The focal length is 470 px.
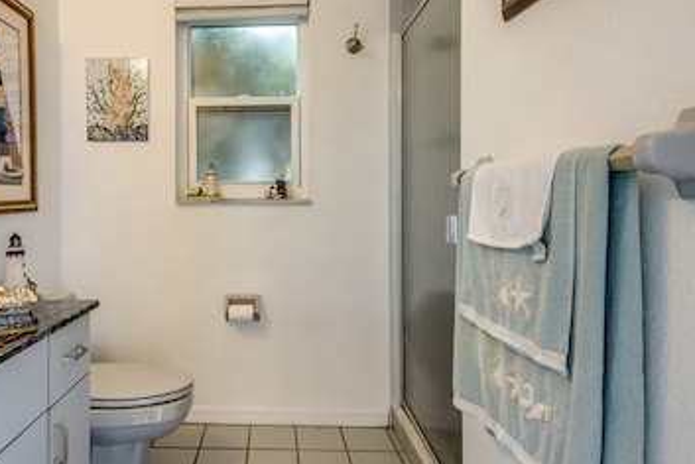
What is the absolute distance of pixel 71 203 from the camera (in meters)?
2.07

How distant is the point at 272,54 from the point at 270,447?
6.05ft

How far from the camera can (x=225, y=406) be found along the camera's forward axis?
2279mm

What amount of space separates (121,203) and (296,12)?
1.25 meters

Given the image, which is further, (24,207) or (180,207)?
(180,207)

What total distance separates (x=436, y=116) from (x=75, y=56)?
170 cm

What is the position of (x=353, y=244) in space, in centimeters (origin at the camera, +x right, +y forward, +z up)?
(0, 231, -5)

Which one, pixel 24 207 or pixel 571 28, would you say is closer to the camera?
pixel 571 28

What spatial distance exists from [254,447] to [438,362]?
92 centimetres

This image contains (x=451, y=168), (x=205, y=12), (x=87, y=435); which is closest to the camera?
(x=87, y=435)

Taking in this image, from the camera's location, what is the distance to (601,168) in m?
0.77

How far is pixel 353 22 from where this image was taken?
2197 mm

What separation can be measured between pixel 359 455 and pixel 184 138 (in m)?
1.65

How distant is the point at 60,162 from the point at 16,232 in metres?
0.49

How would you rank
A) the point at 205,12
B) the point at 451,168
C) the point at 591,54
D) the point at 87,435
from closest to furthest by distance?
the point at 591,54, the point at 87,435, the point at 451,168, the point at 205,12

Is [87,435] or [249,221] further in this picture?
[249,221]

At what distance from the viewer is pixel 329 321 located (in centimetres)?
232

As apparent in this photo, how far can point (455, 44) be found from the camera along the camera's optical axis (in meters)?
1.57

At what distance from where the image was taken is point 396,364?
93.4 inches

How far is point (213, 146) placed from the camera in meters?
2.24

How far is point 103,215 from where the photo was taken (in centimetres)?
210

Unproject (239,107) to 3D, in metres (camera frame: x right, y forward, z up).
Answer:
(-0.56, 2.23, 0.63)

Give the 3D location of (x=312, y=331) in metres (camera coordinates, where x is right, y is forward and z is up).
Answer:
(-0.20, 2.32, -0.47)
